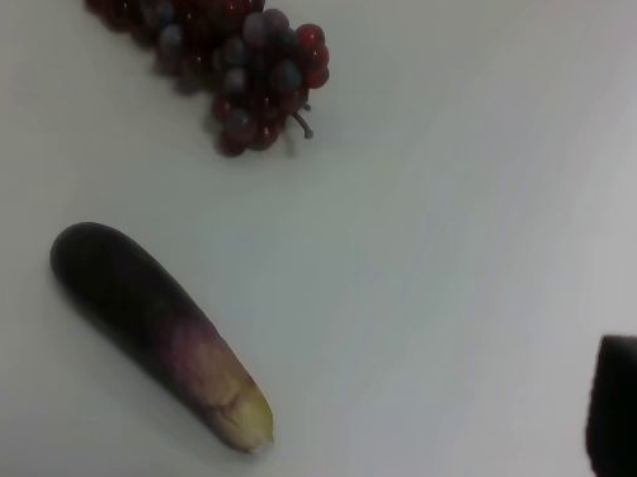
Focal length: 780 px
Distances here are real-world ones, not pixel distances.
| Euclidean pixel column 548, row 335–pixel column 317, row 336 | 12cm |
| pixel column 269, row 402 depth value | 39cm |
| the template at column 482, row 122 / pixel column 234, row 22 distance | No template in view |
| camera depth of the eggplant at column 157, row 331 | 38cm |
